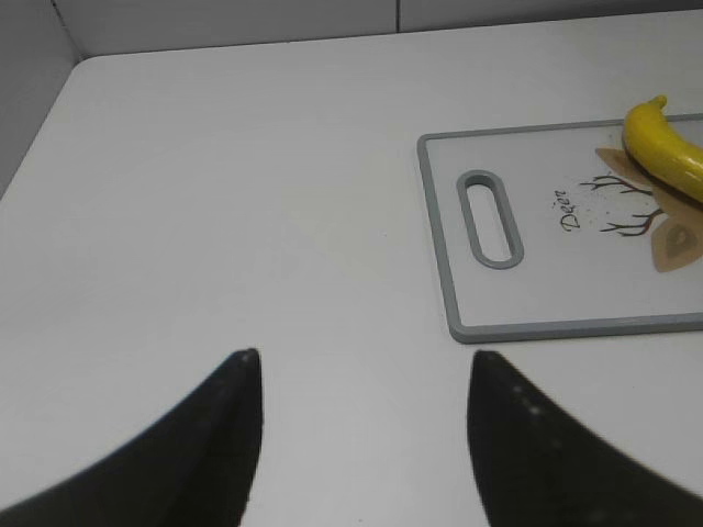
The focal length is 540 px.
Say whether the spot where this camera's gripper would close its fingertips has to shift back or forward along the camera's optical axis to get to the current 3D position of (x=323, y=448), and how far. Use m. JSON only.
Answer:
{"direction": "forward", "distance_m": 0.221}

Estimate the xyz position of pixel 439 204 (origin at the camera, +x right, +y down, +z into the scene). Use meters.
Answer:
(0.073, -0.036, 0.463)

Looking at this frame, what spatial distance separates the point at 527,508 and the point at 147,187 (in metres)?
0.488

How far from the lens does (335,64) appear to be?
627mm

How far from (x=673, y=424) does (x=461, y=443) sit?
13.2cm

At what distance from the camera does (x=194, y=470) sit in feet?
0.255

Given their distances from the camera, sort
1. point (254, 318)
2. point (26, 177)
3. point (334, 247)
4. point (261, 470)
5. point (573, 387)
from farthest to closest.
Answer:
1. point (26, 177)
2. point (334, 247)
3. point (254, 318)
4. point (573, 387)
5. point (261, 470)

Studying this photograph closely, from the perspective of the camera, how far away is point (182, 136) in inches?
21.82

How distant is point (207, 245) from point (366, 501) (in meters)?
0.243

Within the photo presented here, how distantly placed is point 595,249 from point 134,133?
0.455 metres

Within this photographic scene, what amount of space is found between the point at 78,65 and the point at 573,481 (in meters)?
0.732

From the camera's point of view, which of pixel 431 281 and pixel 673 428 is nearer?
pixel 673 428

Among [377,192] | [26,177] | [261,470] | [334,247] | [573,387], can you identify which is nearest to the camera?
[261,470]

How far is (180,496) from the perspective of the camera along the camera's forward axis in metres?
0.072

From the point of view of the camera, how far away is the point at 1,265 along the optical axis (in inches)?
17.93

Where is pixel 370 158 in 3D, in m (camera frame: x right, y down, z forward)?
(0.015, -0.085, 0.516)

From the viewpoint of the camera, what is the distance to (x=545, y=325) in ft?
1.248

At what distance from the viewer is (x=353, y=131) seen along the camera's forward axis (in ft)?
1.787

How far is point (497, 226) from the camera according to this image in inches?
17.65

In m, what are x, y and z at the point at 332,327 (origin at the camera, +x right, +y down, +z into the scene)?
(-0.017, 0.060, 0.398)

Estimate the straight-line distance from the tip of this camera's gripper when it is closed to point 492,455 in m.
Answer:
0.031

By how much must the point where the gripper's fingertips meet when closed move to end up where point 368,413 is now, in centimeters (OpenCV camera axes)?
(0.7, 7.7, 23.4)

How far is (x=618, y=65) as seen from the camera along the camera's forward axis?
1.934 ft

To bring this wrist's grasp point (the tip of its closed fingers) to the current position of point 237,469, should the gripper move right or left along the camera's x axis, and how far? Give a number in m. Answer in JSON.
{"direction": "left", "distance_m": 0.024}

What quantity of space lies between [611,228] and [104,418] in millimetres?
400

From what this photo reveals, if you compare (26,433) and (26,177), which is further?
(26,177)
